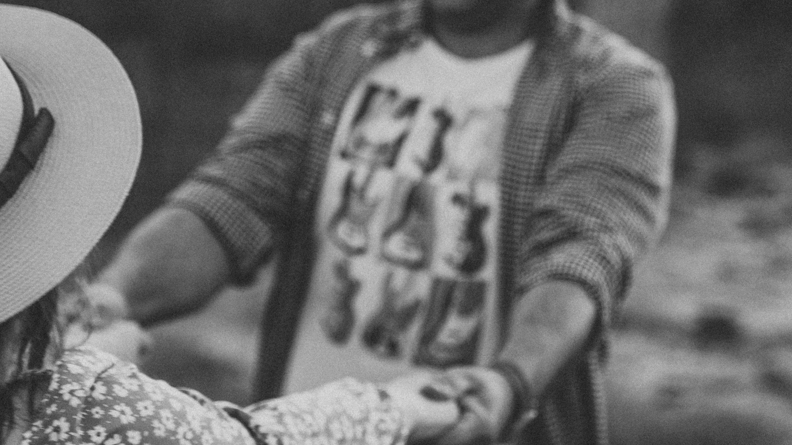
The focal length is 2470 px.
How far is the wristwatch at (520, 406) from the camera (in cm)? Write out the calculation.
Endpoints: (501, 359), (510, 442)
True size ≈ 7.8 cm
Apparent size = sqrt((510 - 501)^2 + (442 - 359)^2) = 83 px
Distance from the camera = focal length * true size / apparent size = 2470 * 7.8 / 83 = 232.1 cm
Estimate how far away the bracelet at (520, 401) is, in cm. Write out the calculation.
Endpoints: (500, 359), (509, 442)
True size ≈ 7.9 cm
Apparent size = sqrt((509 - 500)^2 + (442 - 359)^2) = 83 px
Distance from the camera = focal length * true size / apparent size = 2470 * 7.9 / 83 = 235.1 cm
